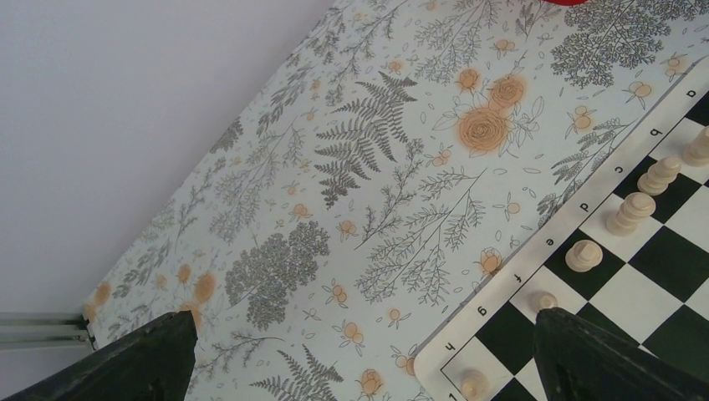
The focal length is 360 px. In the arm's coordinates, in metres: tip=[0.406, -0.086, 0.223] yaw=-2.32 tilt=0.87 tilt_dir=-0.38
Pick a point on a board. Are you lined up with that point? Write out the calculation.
Board: pixel (641, 294)
Going straight down, the gripper lands at: (472, 334)
Gap right in the image ≈ 0.113 m
Gap up in the image ≈ 0.023 m
Image right, in the arm's axes = (cos(yaw), sin(yaw)) = (cos(-2.32), sin(-2.32)) = (-0.681, -0.732)
Image up, in the arm's axes = (-sin(yaw), cos(yaw)) = (0.732, -0.681)
Move = gap right × image right + gap up × image up = 0.113 × (-0.681, -0.732) + 0.023 × (0.732, -0.681) = (-0.060, -0.098) m
Goal = tip + move = (0.406, -0.086) + (-0.060, -0.098) = (0.346, -0.184) m
Distance to move = √((-0.060)² + (-0.098)²) = 0.115 m
Lined up (within 0.02 m)? 0.115 ≥ 0.02, so no
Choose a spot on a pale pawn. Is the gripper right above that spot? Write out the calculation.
Pale pawn: pixel (663, 171)
Going straight down, the gripper lands at: (472, 334)
Gap right in the image ≈ 0.134 m
Gap up in the image ≈ 0.096 m
Image right, in the arm's axes = (cos(yaw), sin(yaw)) = (cos(-2.32), sin(-2.32)) = (-0.681, -0.732)
Image up, in the arm's axes = (-sin(yaw), cos(yaw)) = (0.732, -0.681)
Move = gap right × image right + gap up × image up = 0.134 × (-0.681, -0.732) + 0.096 × (0.732, -0.681) = (-0.021, -0.163) m
Goal = tip + move = (0.406, -0.086) + (-0.021, -0.163) = (0.385, -0.249) m
Distance to move = √((-0.021)² + (-0.163)²) = 0.164 m
Lined up (within 0.02 m)? 0.164 ≥ 0.02, so no
